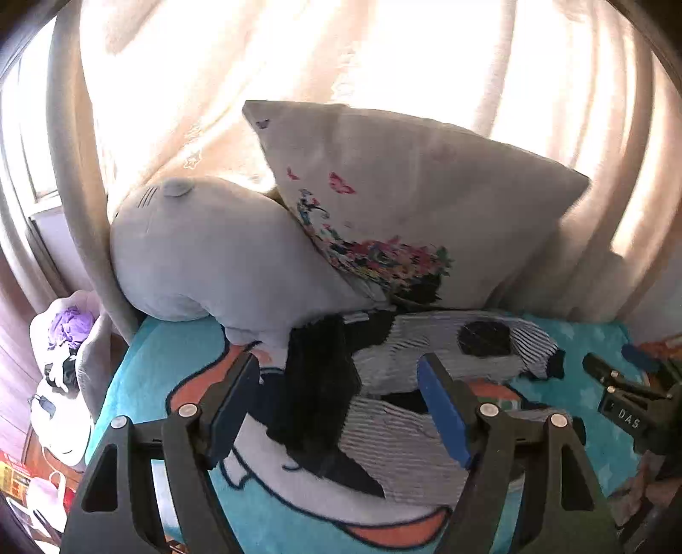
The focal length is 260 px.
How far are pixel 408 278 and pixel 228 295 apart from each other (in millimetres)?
228

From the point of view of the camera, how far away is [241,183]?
33.9cm

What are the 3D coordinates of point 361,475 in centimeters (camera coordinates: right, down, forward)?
(2.5, 21.1, 23.6)

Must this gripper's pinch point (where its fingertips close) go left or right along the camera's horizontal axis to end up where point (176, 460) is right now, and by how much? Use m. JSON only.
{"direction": "left", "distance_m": 0.045}

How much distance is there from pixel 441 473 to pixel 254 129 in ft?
1.447

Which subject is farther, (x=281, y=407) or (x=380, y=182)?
(x=281, y=407)

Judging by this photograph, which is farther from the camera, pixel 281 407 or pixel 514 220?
pixel 281 407

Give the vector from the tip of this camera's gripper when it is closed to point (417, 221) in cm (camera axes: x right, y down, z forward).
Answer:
(7.8, -9.9, 11.5)

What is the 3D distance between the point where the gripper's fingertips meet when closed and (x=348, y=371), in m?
0.200

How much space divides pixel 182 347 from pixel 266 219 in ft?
0.786

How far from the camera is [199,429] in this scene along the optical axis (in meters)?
0.067

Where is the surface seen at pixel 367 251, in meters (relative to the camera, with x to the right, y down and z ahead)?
(0.033, -0.041, 0.300)

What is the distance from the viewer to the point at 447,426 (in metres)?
0.077

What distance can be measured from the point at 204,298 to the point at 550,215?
436mm

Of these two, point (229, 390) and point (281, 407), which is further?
point (281, 407)

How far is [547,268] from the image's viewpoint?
36.4 centimetres

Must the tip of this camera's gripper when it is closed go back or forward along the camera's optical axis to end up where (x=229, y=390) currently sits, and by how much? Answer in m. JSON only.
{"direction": "back", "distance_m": 0.047}

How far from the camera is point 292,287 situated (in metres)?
0.335

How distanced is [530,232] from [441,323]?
202mm

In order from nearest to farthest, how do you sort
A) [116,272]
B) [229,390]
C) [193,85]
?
[229,390]
[193,85]
[116,272]

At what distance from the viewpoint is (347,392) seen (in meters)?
0.301

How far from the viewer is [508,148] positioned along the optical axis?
18.6 cm

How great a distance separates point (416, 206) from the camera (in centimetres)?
23.6

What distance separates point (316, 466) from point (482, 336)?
1.035 feet

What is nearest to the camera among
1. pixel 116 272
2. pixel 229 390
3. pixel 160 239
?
pixel 229 390

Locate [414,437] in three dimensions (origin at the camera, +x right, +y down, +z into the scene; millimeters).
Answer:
(93, 186, 273)

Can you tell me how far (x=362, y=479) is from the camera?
0.760 ft
